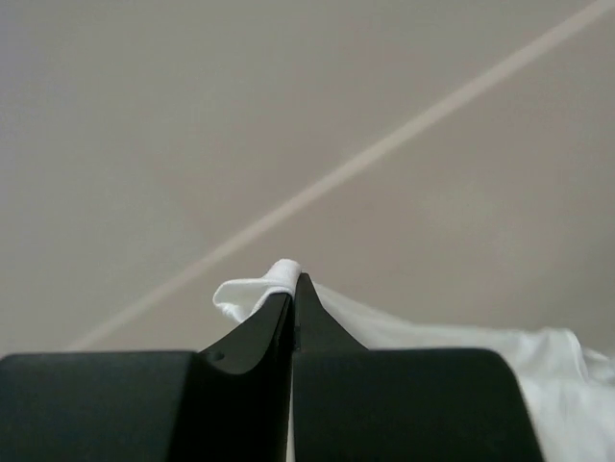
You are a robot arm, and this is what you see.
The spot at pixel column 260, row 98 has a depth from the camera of 43 cm.
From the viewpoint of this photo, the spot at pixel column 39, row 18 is 39 cm away.
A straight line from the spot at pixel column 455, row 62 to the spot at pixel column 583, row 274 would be 31 cm long.
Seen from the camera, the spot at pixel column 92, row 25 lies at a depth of 39 cm.
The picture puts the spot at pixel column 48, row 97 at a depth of 43 cm.
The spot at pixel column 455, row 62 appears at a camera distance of 39 cm.
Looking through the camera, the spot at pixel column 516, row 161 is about 41 cm away.
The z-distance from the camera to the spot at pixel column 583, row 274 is 46 cm.
